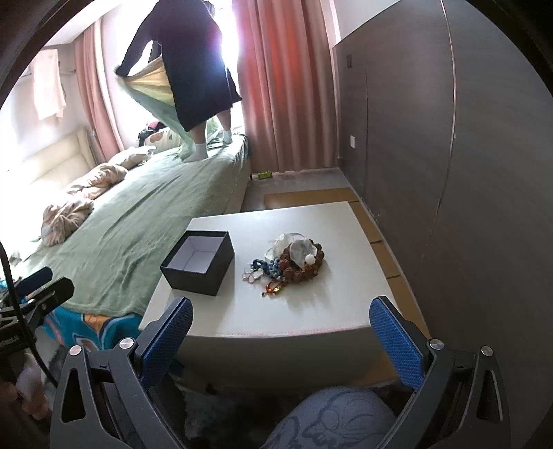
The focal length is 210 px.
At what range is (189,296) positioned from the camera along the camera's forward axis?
358mm

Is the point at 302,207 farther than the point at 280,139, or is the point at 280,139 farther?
the point at 280,139

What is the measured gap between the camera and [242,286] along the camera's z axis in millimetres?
370

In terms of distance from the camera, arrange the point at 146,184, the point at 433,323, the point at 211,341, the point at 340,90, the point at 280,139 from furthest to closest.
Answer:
the point at 280,139 > the point at 340,90 > the point at 146,184 > the point at 433,323 > the point at 211,341

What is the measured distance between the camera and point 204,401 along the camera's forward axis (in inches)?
20.31

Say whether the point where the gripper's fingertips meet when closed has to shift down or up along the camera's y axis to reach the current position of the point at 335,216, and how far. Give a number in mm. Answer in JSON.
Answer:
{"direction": "up", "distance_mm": 88}

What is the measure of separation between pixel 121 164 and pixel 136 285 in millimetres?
1681

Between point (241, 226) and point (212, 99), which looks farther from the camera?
point (212, 99)

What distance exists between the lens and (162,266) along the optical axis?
1.147 ft

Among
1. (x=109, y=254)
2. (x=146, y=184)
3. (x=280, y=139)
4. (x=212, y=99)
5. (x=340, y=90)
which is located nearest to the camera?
(x=109, y=254)

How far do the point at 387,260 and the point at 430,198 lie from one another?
1.374ft

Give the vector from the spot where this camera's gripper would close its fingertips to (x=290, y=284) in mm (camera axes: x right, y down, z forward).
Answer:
(17, 44, 233)

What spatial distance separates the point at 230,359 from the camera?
1.120 feet

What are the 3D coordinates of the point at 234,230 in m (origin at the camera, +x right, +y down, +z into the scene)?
(-0.112, -0.018, 0.514)

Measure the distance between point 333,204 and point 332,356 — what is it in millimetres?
374

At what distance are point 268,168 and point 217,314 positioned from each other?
1708mm

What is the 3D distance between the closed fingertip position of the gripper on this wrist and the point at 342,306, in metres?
0.21

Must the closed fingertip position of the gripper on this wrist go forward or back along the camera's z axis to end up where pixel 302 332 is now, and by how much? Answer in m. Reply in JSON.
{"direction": "forward", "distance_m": 0.152}

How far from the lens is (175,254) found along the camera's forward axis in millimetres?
388

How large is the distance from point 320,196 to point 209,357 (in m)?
1.35

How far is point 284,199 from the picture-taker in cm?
154.2

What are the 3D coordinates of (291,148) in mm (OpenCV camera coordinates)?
(98, -771, 1736)

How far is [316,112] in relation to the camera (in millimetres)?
1554

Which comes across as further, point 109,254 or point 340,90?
point 340,90

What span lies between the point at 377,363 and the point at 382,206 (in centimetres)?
80.8

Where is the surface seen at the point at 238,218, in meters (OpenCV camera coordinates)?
(-0.109, -0.050, 0.555)

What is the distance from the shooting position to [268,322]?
304 millimetres
